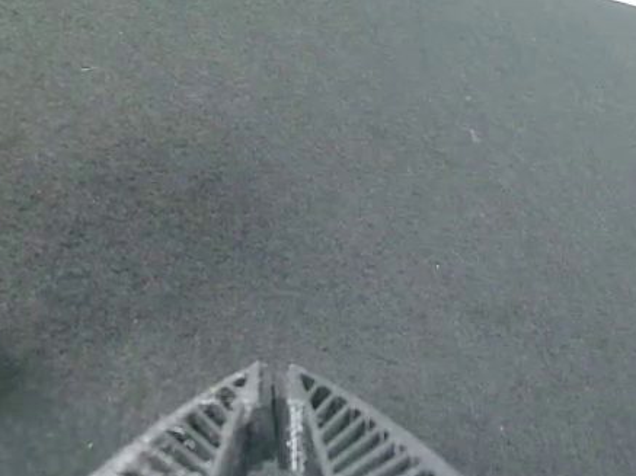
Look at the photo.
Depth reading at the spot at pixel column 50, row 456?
6.8 inches
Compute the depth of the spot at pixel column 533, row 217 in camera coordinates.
10.2 inches
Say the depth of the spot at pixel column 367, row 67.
11.6 inches
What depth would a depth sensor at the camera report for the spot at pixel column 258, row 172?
9.7 inches
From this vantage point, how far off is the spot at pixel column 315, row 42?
11.7 inches
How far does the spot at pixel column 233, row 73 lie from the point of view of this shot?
10.8 inches
